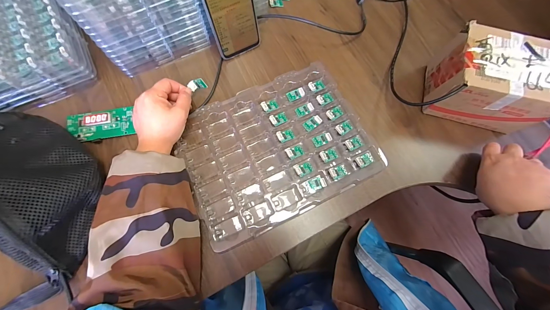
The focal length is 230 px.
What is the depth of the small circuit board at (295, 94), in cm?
39.7
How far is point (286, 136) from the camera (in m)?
0.37
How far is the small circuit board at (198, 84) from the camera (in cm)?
37.7
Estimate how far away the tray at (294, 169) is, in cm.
36.3
